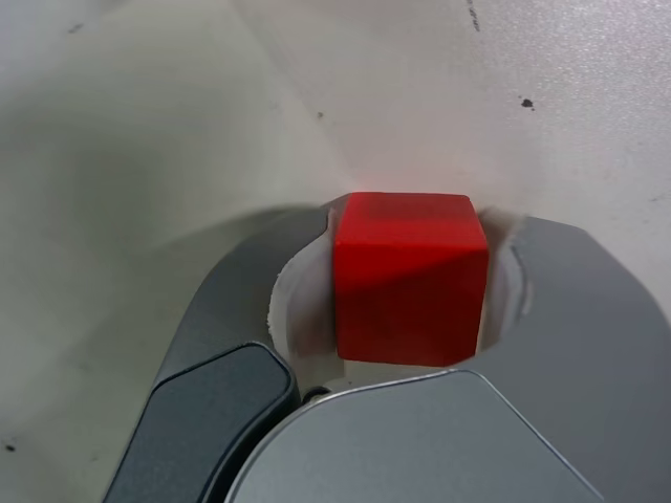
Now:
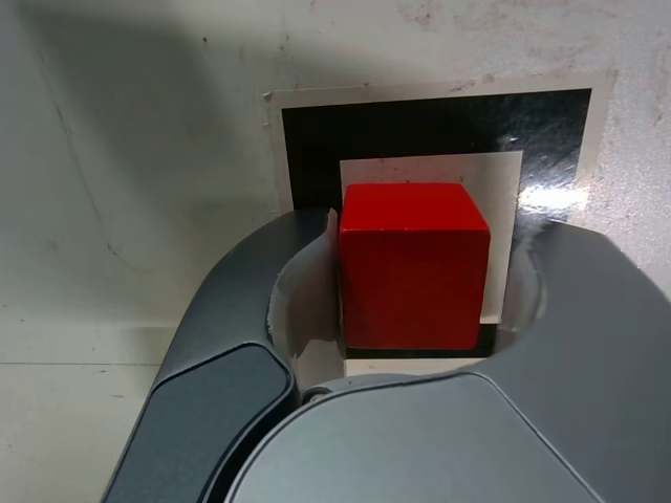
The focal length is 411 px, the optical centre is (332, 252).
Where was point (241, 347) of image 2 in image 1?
on the gripper
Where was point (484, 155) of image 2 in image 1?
out of view
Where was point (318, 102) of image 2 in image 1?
out of view
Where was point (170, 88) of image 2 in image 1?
out of view
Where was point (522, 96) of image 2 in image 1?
out of view
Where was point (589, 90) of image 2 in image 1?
out of view
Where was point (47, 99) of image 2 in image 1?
out of view
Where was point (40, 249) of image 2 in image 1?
out of view
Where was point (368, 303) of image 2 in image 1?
moved
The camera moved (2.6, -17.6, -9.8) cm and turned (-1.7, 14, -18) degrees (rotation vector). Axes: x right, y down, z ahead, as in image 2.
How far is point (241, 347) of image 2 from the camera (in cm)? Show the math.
In image 1: it moves with the camera, so can't triangulate
Depth ≈ 7.4 cm
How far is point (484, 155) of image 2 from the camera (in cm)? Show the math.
In image 1: out of view, so can't triangulate
Depth ≈ 13.6 cm
